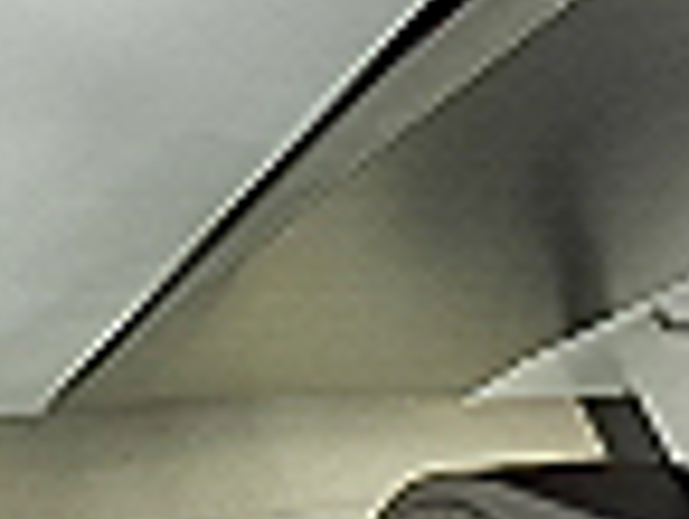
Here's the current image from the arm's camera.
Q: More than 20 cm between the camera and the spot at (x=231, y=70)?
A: Yes.
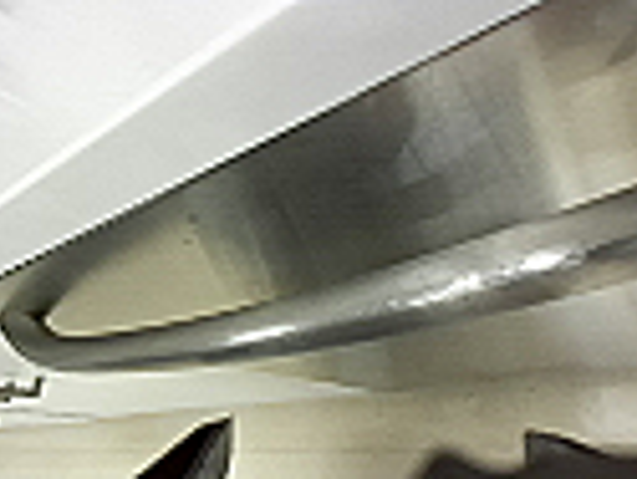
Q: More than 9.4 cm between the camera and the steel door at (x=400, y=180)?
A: Yes.
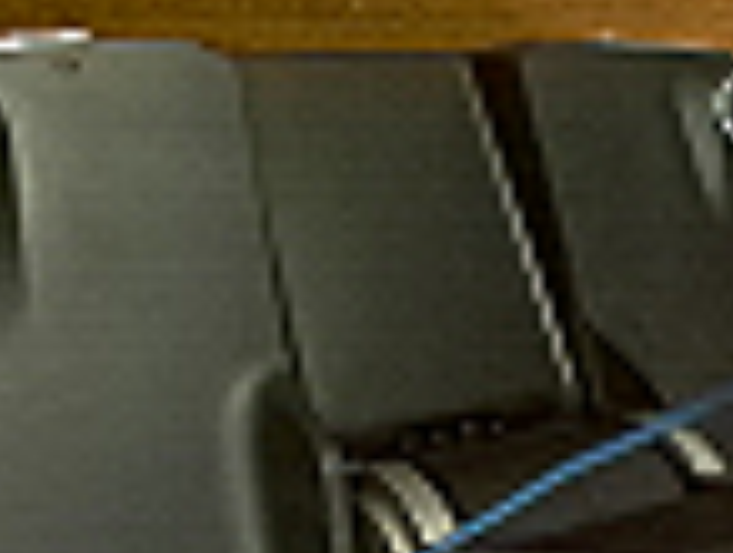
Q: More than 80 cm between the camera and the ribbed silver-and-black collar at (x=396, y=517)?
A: No.
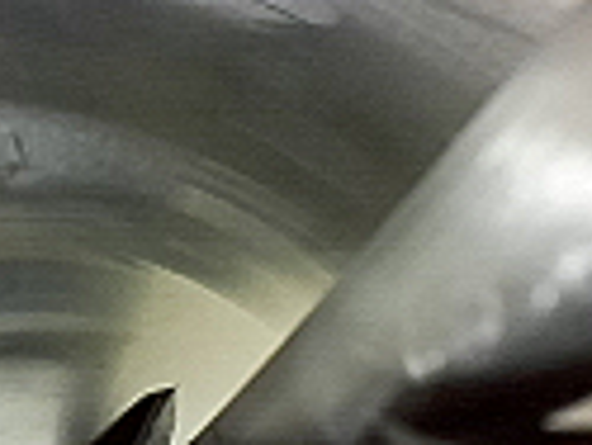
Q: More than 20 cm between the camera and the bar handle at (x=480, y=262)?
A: No.
